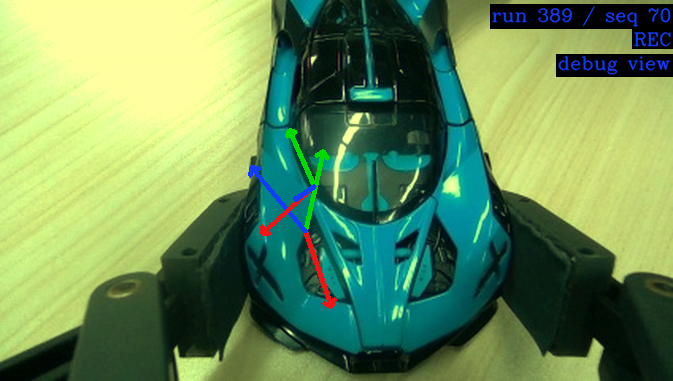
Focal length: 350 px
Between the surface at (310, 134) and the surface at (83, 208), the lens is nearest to the surface at (310, 134).
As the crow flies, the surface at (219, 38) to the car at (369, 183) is 12.0 cm.
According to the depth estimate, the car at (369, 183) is 8.1 cm from the camera.
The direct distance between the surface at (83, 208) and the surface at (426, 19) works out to 12.7 cm.
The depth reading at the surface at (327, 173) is 8.2 cm.
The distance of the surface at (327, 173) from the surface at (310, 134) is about 1.1 cm.
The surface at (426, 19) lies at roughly 10.7 cm from the camera.
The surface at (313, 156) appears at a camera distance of 8.3 cm.
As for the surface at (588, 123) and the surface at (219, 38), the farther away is the surface at (219, 38).
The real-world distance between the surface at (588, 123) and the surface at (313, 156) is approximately 11.8 cm.
